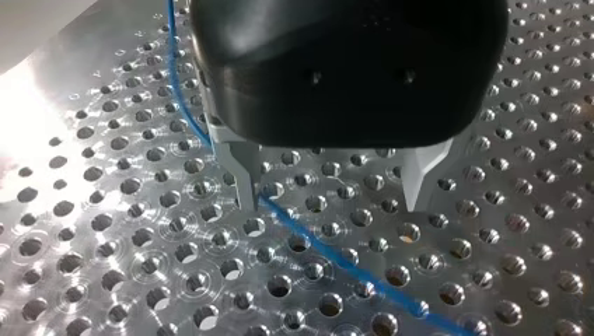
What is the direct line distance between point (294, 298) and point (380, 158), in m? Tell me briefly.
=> Going straight from point (294, 298) to point (380, 158) covers 0.077 meters.
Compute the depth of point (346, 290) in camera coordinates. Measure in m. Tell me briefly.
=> The camera is separated from point (346, 290) by 0.160 meters.
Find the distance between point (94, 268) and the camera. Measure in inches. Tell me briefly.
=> The camera is separated from point (94, 268) by 6.6 inches.
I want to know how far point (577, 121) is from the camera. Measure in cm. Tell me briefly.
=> The z-distance from the camera to point (577, 121) is 21.0 centimeters.
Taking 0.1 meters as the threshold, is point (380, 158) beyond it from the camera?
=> Yes.
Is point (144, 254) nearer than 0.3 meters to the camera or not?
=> Yes.
